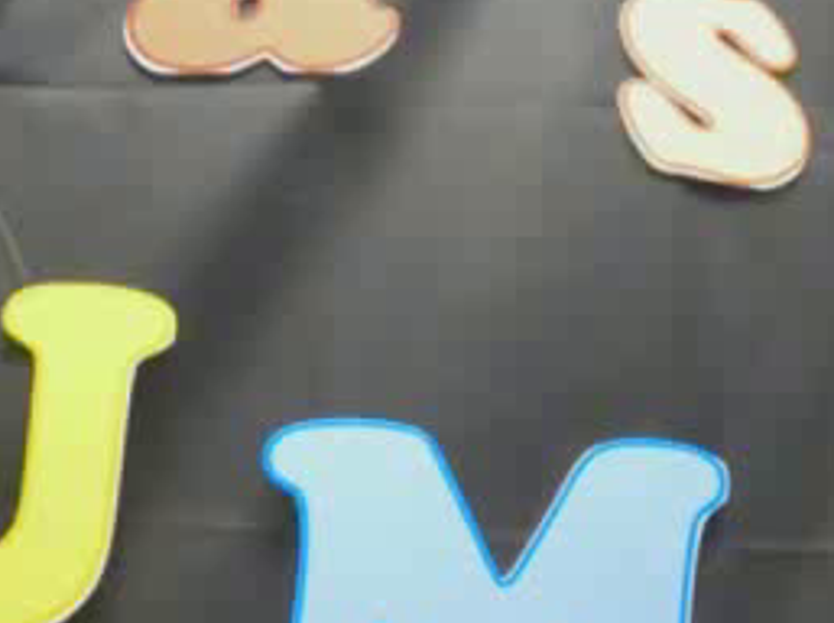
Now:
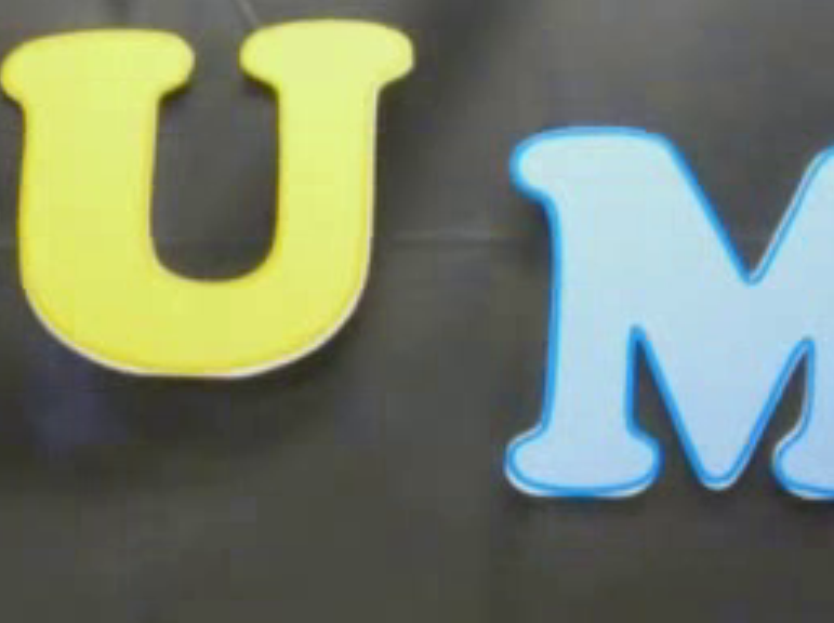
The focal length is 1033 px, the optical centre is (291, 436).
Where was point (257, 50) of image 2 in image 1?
[20, 309]
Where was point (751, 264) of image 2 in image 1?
[504, 565]
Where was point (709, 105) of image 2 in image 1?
[478, 391]
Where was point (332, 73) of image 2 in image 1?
[92, 341]
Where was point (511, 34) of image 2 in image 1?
[285, 304]
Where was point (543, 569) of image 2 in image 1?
out of view
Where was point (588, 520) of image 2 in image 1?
out of view
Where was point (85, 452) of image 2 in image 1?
out of view
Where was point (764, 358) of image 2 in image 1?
out of view
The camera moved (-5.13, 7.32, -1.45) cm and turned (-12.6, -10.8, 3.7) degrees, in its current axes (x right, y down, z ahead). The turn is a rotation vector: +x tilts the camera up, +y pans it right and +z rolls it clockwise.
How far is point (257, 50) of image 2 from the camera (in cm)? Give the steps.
In image 1: (20, 309)
Lens distortion: too large to triangulate
Depth by eye ≈ 79.9 cm
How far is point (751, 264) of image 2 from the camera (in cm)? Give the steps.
In image 1: (504, 565)
Lens distortion: too large to triangulate
Depth by eye ≈ 74.6 cm
